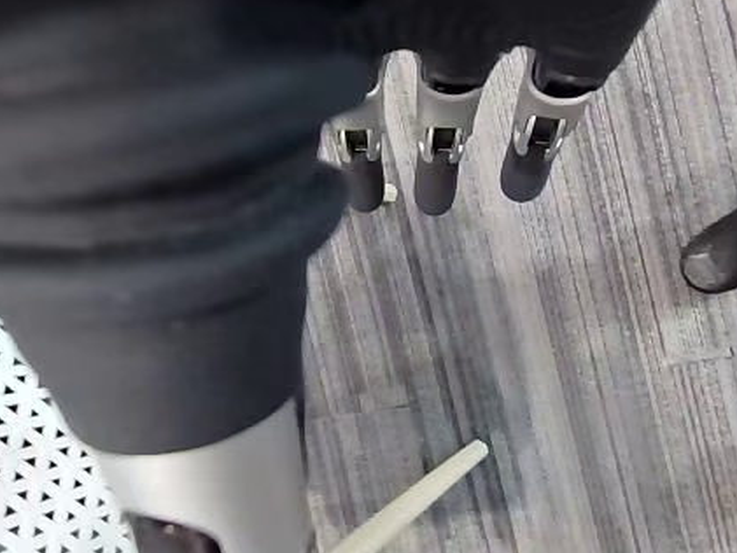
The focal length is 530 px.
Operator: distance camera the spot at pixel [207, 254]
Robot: 5.8cm
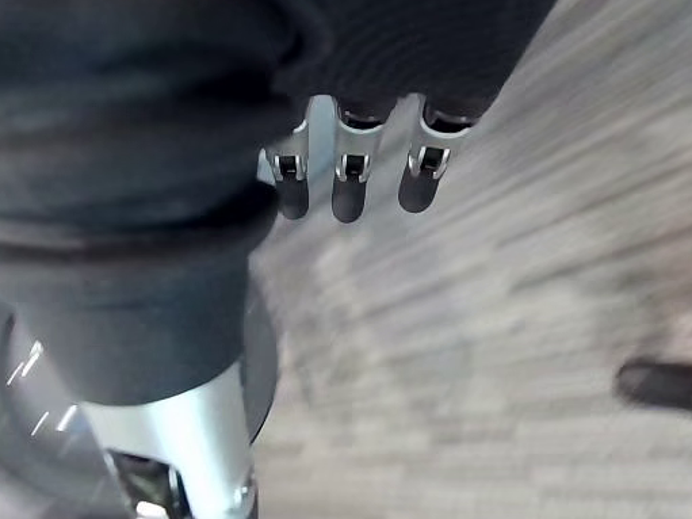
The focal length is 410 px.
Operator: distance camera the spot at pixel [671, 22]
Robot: 46.7cm
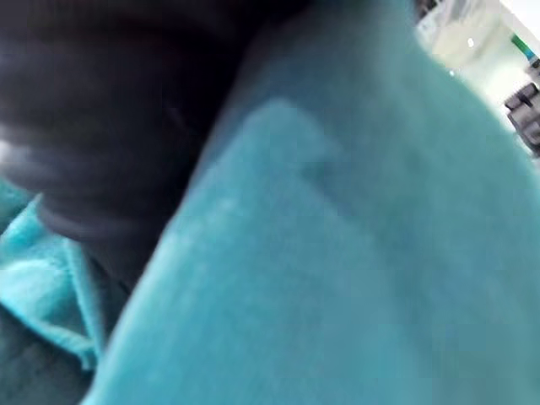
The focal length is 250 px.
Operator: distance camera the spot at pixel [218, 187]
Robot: 4.2cm
